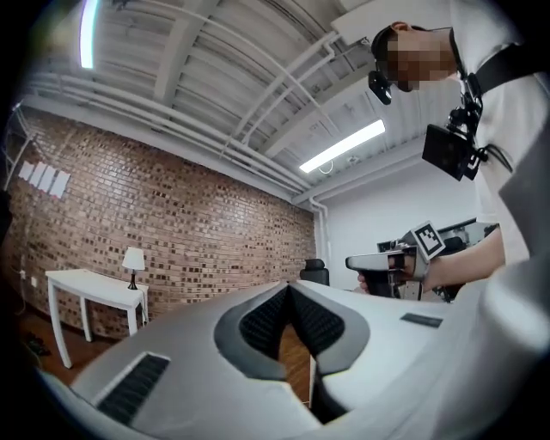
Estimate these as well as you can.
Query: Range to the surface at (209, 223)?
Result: Looks like 1491 millimeters.
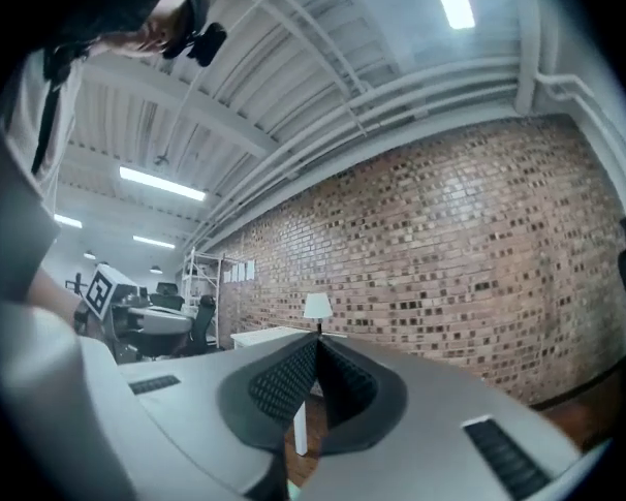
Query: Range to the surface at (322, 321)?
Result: Looks like 1310 millimeters.
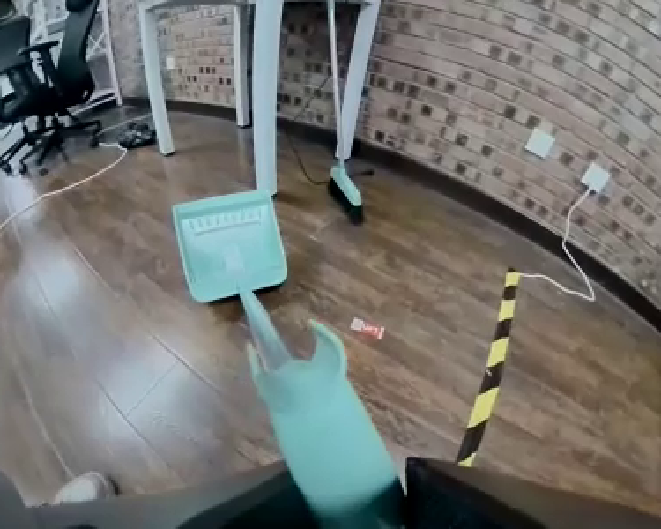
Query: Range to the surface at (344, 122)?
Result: Looks like 1159 millimeters.
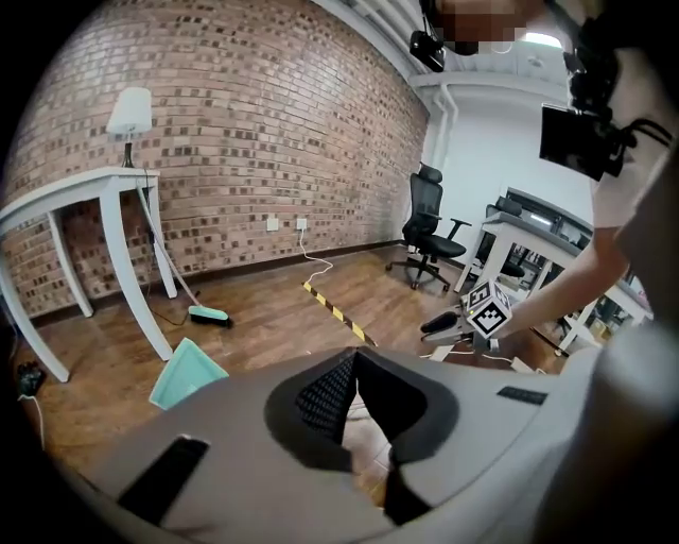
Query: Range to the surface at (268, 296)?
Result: Looks like 947 millimeters.
